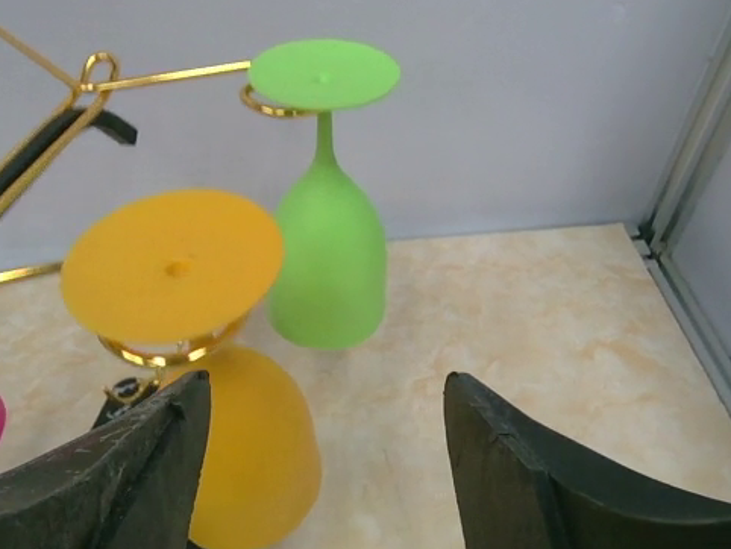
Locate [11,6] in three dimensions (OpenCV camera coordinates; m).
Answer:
(-0.272, -0.206, 0.452)

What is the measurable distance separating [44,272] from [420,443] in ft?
1.07

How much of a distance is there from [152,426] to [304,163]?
0.49 meters

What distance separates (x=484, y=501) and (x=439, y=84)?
1.551 feet

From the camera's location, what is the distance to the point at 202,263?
7.88 inches

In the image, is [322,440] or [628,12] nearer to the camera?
[322,440]

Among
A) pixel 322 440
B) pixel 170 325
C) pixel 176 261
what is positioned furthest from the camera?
pixel 322 440

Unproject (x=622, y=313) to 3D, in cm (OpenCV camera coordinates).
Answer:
(23.5, 3.6, 55.0)

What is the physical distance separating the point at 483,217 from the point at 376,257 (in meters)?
0.31

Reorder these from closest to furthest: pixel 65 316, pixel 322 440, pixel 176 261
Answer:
pixel 176 261 → pixel 322 440 → pixel 65 316

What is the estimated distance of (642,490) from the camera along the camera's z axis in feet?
0.26

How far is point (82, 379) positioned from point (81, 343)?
1.67 inches

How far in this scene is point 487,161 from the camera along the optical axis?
1.949 ft

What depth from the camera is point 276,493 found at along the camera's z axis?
0.26 m

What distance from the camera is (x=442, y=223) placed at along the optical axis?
63.7cm

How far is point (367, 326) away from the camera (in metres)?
0.39

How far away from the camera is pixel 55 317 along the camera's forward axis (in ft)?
1.81

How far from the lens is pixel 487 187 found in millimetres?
616

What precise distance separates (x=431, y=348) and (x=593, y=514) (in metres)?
0.46

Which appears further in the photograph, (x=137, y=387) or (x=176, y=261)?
(x=137, y=387)

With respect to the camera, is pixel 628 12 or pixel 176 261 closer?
pixel 176 261

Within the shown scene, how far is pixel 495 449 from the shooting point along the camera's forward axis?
0.343 ft

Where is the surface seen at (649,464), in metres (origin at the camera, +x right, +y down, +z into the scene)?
(0.214, 0.144, 0.447)
